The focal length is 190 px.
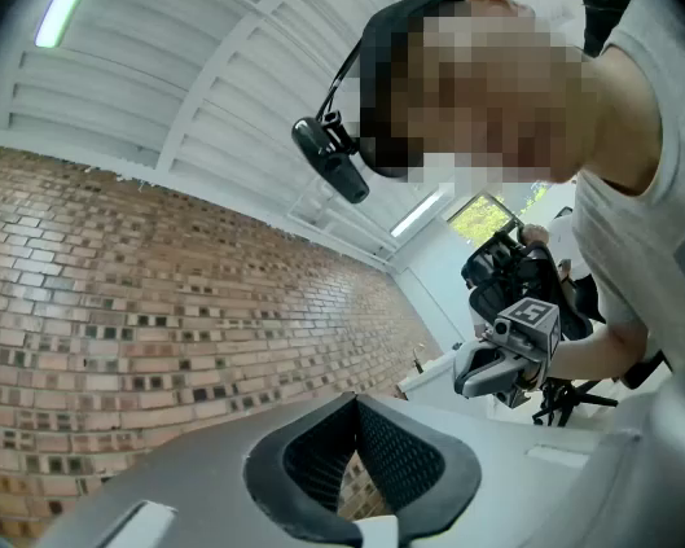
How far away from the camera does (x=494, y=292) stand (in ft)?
2.830

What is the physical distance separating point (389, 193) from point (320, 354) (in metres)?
2.213

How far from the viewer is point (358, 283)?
2.226 m

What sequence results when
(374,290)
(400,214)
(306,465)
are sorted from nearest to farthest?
(306,465)
(374,290)
(400,214)

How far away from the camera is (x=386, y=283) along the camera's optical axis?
298.6cm

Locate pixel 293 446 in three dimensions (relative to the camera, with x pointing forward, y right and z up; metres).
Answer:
(0.056, -0.019, -0.063)

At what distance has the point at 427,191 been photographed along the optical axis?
2.609 metres

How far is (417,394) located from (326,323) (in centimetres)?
91.3

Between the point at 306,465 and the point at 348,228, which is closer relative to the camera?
the point at 306,465

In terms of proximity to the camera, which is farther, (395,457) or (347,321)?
(347,321)

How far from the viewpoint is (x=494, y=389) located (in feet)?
0.525

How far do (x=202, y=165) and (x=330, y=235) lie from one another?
1449 mm

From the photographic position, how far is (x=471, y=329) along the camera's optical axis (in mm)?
2520

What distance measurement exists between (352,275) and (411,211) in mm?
1214

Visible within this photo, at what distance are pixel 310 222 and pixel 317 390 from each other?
1744 millimetres

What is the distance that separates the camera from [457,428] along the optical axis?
5.9cm

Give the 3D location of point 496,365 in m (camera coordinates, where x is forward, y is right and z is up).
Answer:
(0.174, 0.177, -0.103)

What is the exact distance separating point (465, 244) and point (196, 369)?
348.4 centimetres

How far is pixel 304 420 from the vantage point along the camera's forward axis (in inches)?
2.84

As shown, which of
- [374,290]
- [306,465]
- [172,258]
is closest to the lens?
[306,465]

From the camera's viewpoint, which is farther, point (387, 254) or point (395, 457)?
point (387, 254)

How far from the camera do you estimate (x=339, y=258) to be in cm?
234.4

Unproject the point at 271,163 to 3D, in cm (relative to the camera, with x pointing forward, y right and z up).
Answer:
(157.0, -62.5, 97.8)
